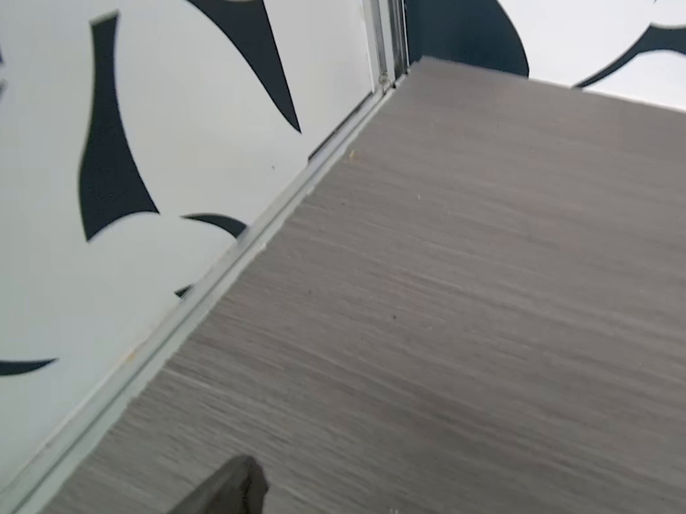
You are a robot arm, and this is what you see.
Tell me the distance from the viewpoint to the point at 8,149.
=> Looks like 26.2cm.
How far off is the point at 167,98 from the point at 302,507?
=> ~24.1cm
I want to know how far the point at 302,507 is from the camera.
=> Estimated at 21.1cm.
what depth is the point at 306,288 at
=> About 28.7cm from the camera.
